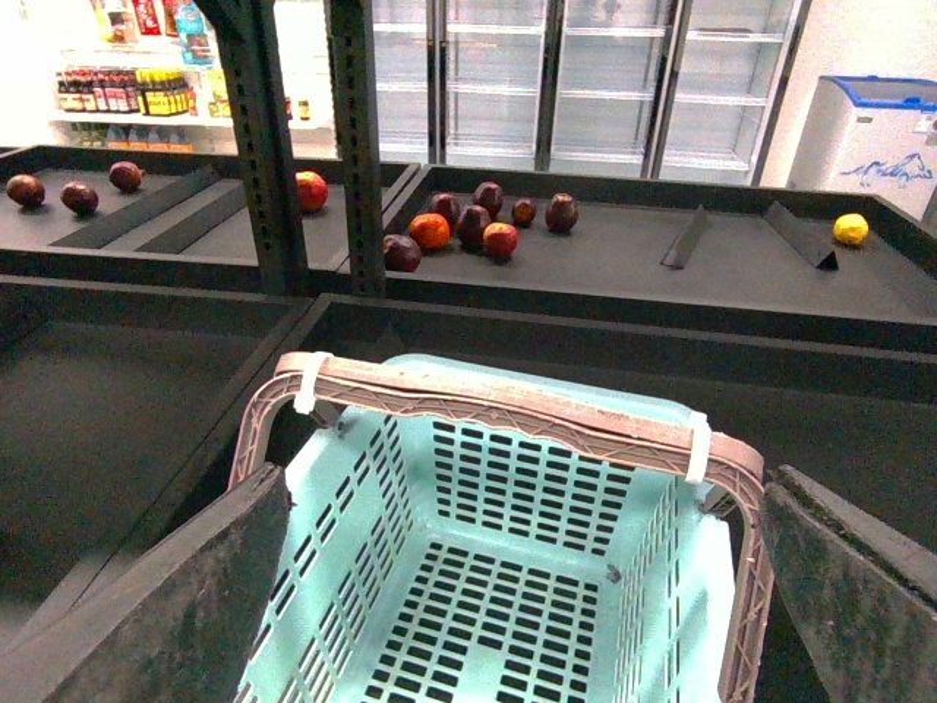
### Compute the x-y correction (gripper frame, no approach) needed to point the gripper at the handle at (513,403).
right: 1.4 centimetres / down: 9.8 centimetres

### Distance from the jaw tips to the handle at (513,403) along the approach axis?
16.7 centimetres

